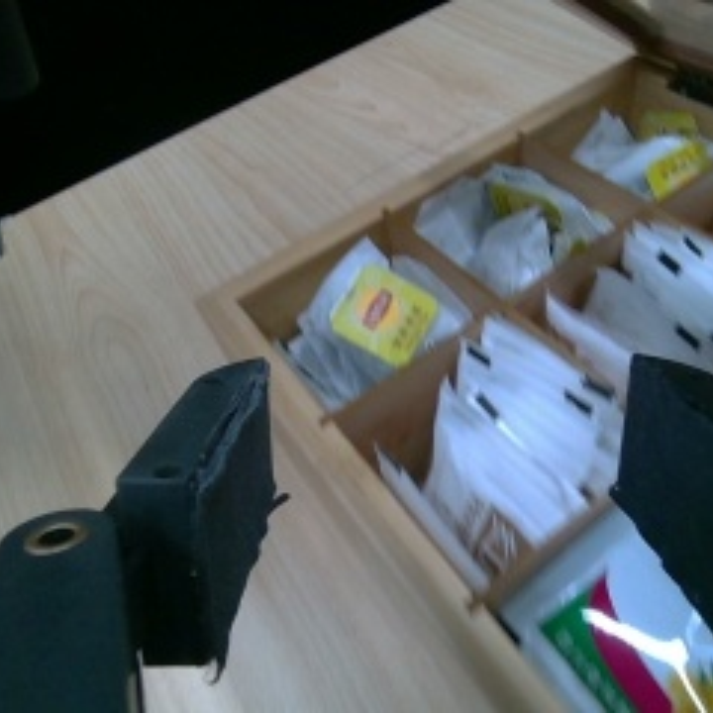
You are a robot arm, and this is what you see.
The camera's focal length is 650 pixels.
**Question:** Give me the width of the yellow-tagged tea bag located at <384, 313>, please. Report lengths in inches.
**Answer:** 1.2 inches

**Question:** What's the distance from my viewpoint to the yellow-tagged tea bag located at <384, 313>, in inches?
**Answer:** 8.8 inches

